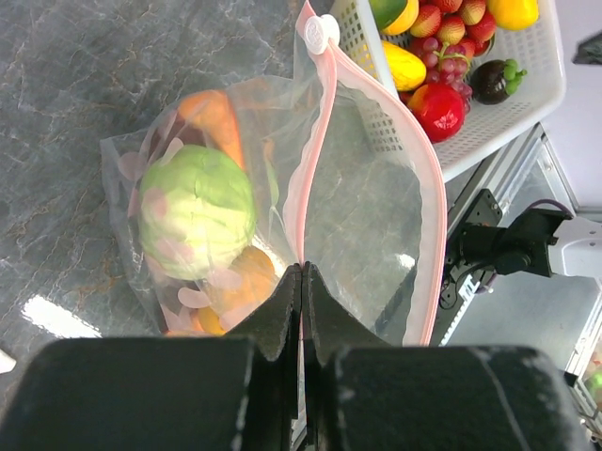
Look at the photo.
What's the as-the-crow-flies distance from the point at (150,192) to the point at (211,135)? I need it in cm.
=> They're about 7.2 centimeters apart.
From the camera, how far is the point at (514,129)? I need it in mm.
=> I'd estimate 481 millimeters.
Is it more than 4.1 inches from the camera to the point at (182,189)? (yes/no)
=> Yes.
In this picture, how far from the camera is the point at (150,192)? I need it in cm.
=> Its depth is about 24.8 centimeters.
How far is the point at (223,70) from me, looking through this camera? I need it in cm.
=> About 38.9 centimeters.
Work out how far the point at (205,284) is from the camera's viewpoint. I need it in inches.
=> The camera is 10.7 inches from the point at (205,284).
